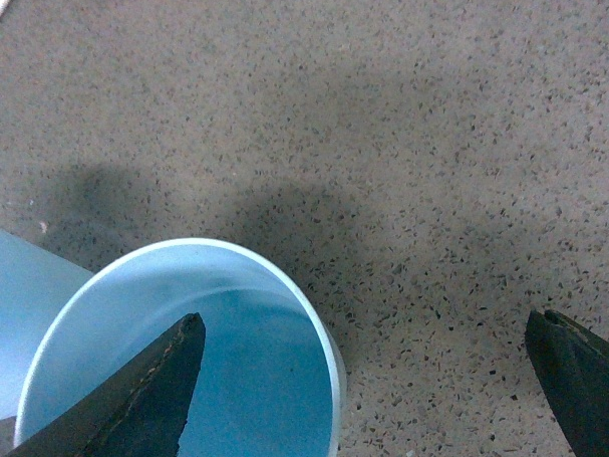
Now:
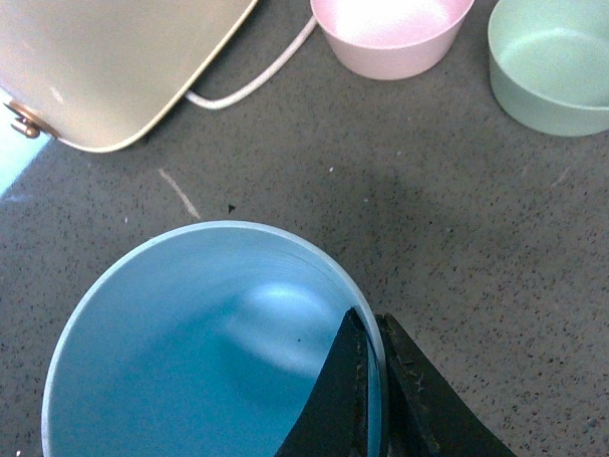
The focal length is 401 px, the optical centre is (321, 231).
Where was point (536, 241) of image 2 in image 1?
[300, 97]
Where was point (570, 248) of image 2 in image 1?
[337, 91]
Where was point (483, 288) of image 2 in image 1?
[253, 168]
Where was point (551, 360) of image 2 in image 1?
[339, 216]
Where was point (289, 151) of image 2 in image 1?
[28, 102]
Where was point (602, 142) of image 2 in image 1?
out of view
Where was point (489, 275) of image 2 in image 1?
[257, 152]
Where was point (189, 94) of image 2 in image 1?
out of view
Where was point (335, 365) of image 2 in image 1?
on the gripper
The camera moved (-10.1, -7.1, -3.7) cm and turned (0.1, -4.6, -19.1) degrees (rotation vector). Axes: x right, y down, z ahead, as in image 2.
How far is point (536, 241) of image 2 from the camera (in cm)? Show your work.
Same point in image 1: (300, 97)
Lens distortion: small
Corrected for the turn = (300, 97) rotated by (-0.1, 4.6, 19.1) degrees = (377, 103)
Disparity in x = 377 - 536 = -159 px
Pixels from centre = 377 - 321 = 56 px
Depth = (focal length * move right - pixels from centre * move ahead) / disparity = (401 * (-10.1) - 56 * (-3.7)) / (-159) = (-4050.1 - (-207.2)) / (-159) = -3842.9 / (-159) = 24.2 cm
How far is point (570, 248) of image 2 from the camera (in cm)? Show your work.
Same point in image 1: (337, 91)
Lens distortion: small
Corrected for the turn = (337, 91) rotated by (-0.1, 4.6, 19.1) degrees = (414, 109)
Disparity in x = 414 - 570 = -156 px
Pixels from centre = 414 - 321 = 93 px
Depth = (focal length * move right - pixels from centre * move ahead) / disparity = (401 * (-10.1) - 93 * (-3.7)) / (-156) = (-4050.1 - (-344.1)) / (-156) = -3706 / (-156) = 23.8 cm
